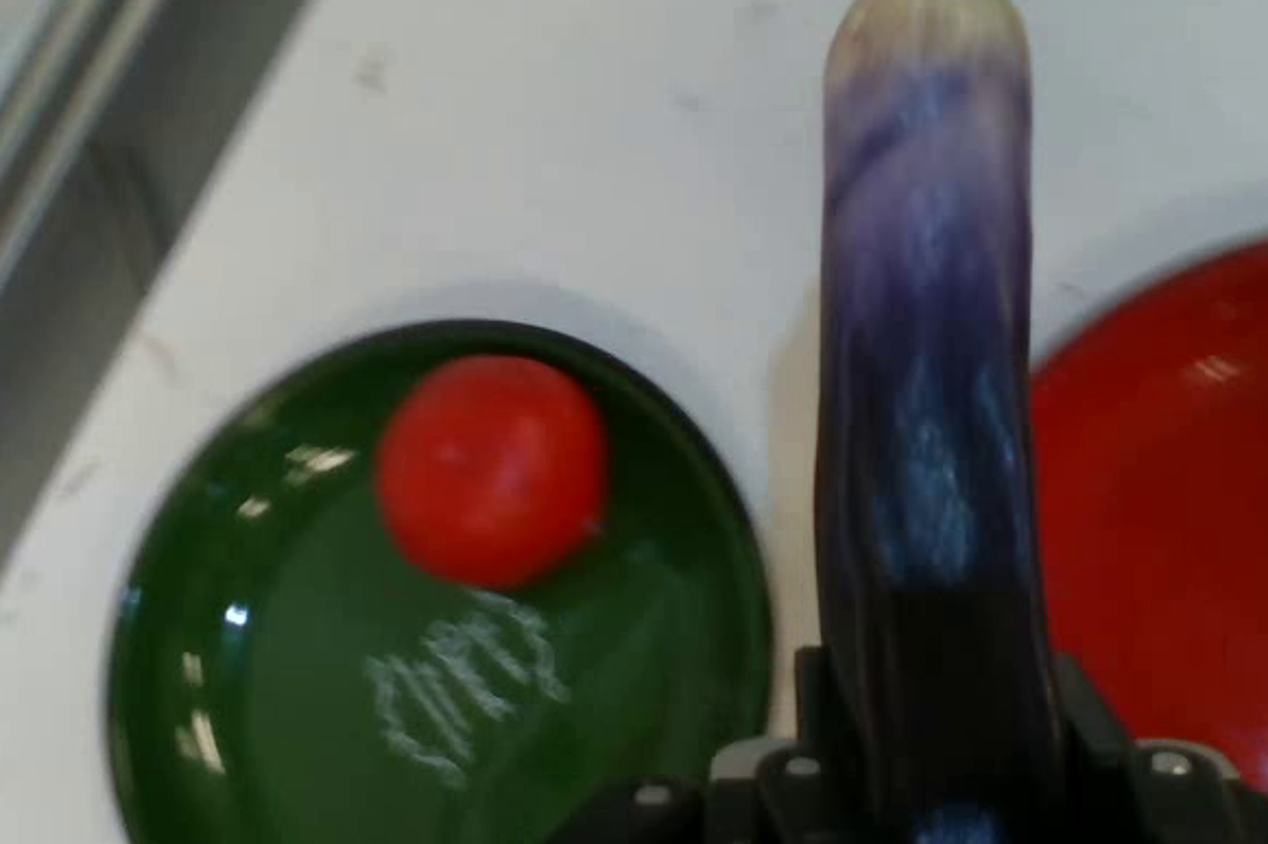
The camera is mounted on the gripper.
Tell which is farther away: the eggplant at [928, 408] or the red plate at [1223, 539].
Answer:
the red plate
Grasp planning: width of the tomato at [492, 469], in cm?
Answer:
6.9 cm
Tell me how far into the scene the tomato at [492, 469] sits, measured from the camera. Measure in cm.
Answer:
38.7 cm
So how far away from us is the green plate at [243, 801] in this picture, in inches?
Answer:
17.4 in
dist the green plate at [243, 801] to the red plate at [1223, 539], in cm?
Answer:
32.2 cm
